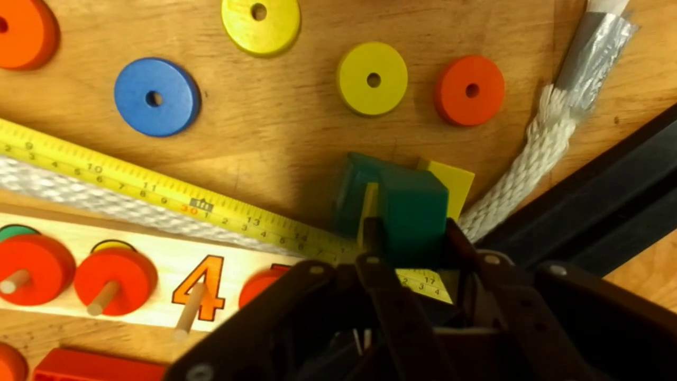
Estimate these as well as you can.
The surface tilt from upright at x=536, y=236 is 88 degrees.
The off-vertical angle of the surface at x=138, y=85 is 88 degrees.
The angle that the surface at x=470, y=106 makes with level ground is 1 degree.
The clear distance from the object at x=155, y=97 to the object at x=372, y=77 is 68 millimetres.
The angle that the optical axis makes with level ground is 73 degrees.
